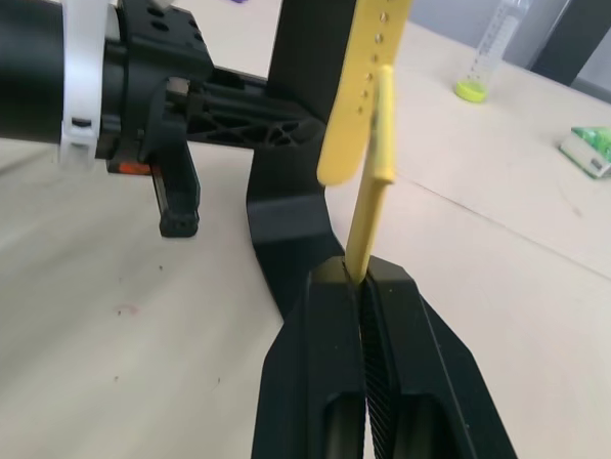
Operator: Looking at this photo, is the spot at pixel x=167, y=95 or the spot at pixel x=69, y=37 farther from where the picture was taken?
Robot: spot at pixel x=167, y=95
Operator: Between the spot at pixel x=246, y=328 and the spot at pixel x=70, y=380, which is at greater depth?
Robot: spot at pixel x=246, y=328
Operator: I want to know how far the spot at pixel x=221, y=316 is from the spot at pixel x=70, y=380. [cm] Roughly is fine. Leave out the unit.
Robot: 7
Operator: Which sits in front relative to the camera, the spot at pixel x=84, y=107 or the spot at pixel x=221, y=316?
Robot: spot at pixel x=84, y=107
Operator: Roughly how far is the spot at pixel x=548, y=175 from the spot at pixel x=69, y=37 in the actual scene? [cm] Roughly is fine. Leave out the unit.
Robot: 43
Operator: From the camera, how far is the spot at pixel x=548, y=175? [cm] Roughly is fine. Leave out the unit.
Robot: 41
